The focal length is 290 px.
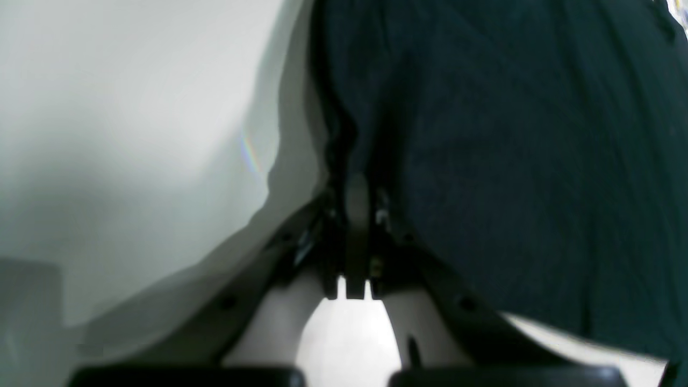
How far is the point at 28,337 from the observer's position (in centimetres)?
8.6

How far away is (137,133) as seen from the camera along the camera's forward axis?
0.103m

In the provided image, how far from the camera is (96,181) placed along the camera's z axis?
0.097 metres

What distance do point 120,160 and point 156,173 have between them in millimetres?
11

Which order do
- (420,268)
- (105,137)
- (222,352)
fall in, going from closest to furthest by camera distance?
(222,352) → (420,268) → (105,137)

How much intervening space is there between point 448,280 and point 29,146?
131 millimetres

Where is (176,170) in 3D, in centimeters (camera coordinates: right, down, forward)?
(-6.4, -1.0, 10.7)

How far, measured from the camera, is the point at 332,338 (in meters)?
0.124

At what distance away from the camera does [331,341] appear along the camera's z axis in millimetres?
124

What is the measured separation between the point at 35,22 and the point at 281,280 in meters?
0.121

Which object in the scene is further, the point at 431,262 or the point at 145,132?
the point at 145,132

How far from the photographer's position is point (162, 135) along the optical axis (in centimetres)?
10.6

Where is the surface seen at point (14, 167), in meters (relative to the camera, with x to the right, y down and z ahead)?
(-0.104, -0.009, 0.088)

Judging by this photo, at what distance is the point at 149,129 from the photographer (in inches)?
4.11

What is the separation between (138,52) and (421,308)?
12.9cm

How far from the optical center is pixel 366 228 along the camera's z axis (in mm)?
96

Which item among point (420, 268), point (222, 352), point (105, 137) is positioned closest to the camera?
point (222, 352)

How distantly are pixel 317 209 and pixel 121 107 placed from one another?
7.9cm

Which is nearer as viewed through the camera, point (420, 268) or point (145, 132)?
point (420, 268)

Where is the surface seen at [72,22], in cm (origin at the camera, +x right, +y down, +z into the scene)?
(-9.7, -6.1, 9.9)

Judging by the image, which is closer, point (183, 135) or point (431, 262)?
point (431, 262)

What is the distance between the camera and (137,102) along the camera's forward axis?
0.104m
